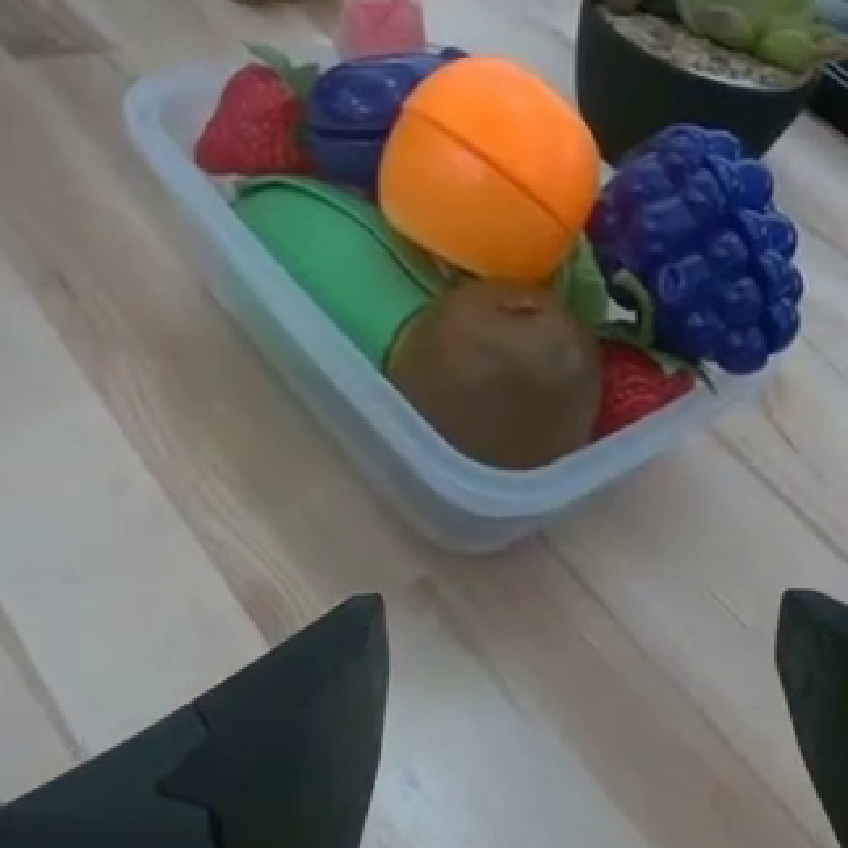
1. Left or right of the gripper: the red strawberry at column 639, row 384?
right
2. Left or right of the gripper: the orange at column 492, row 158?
left
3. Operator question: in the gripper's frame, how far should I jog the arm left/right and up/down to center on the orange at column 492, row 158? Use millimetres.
left: 13 / up: 56
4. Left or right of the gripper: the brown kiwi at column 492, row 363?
left
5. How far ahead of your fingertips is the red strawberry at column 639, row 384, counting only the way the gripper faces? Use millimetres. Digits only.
108
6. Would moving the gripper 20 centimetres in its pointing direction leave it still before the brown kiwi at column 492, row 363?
Nope.
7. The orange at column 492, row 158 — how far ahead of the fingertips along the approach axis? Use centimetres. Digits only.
11
